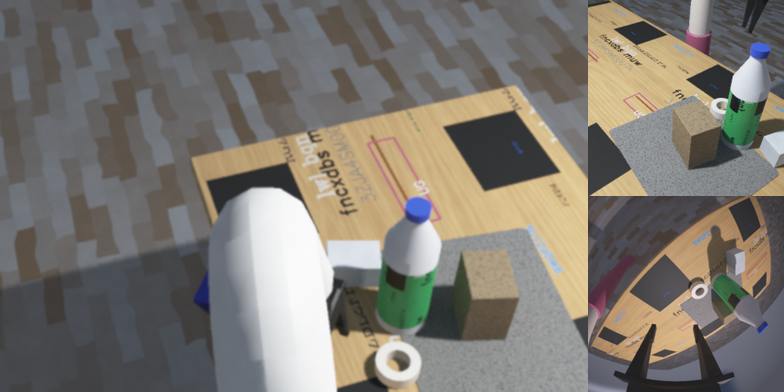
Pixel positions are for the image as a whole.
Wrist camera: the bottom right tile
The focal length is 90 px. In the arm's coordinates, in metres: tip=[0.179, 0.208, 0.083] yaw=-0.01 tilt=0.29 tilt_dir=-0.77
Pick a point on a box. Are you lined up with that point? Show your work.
Box: pixel (723, 310)
Spot straight below the gripper: (663, 277)
Error right in the image ≈ 0.193 m
Error up in the image ≈ -0.105 m
Image right, in the arm's axes = (cos(yaw), sin(yaw)) = (cos(-0.01), sin(-0.01)) = (1.000, -0.010)
Image up, in the arm's axes = (-sin(yaw), cos(yaw)) = (0.010, 1.000)
Move = error right * image right + error up * image up = 0.193 * (1.000, -0.010) + (-0.105) * (0.010, 1.000) = (0.192, -0.107) m
New position = tip + move = (0.179, 0.208) + (0.192, -0.107) = (0.371, 0.101) m
Length of the move = sqrt(0.192^2 + (-0.107)^2) = 0.220 m
Lined up (within 0.02 m)? 0.220 >= 0.02, so no
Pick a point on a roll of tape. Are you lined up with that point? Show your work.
Roll of tape: pixel (701, 292)
Spot straight below the gripper: (663, 277)
Error right in the image ≈ 0.122 m
Error up in the image ≈ -0.059 m
Image right, in the arm's axes = (cos(yaw), sin(yaw)) = (cos(-0.01), sin(-0.01)) = (1.000, -0.010)
Image up, in the arm's axes = (-sin(yaw), cos(yaw)) = (0.010, 1.000)
Move = error right * image right + error up * image up = 0.122 * (1.000, -0.010) + (-0.059) * (0.010, 1.000) = (0.121, -0.060) m
New position = tip + move = (0.179, 0.208) + (0.121, -0.060) = (0.300, 0.148) m
Length of the move = sqrt(0.121^2 + (-0.060)^2) = 0.135 m
Lined up (within 0.02 m)? 0.135 >= 0.02, so no
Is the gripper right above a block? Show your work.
Block: pixel (736, 261)
Spot straight below the gripper: (663, 277)
Error right in the image ≈ 0.206 m
Error up in the image ≈ 0.064 m
Image right, in the arm's axes = (cos(yaw), sin(yaw)) = (cos(-0.01), sin(-0.01)) = (1.000, -0.010)
Image up, in the arm's axes = (-sin(yaw), cos(yaw)) = (0.010, 1.000)
Move = error right * image right + error up * image up = 0.206 * (1.000, -0.010) + 0.064 * (0.010, 1.000) = (0.207, 0.062) m
New position = tip + move = (0.179, 0.208) + (0.207, 0.062) = (0.386, 0.270) m
Length of the move = sqrt(0.207^2 + 0.062^2) = 0.216 m
Lined up (within 0.02 m)? 0.216 >= 0.02, so no
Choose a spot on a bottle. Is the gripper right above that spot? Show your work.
Bottle: pixel (739, 301)
Spot straight below the gripper: (663, 277)
Error right in the image ≈ 0.162 m
Error up in the image ≈ -0.007 m
Image right, in the arm's axes = (cos(yaw), sin(yaw)) = (cos(-0.01), sin(-0.01)) = (1.000, -0.010)
Image up, in the arm's axes = (-sin(yaw), cos(yaw)) = (0.010, 1.000)
Move = error right * image right + error up * image up = 0.162 * (1.000, -0.010) + (-0.007) * (0.010, 1.000) = (0.162, -0.009) m
New position = tip + move = (0.179, 0.208) + (0.162, -0.009) = (0.341, 0.199) m
Length of the move = sqrt(0.162^2 + (-0.009)^2) = 0.162 m
Lined up (within 0.02 m)? 0.162 >= 0.02, so no
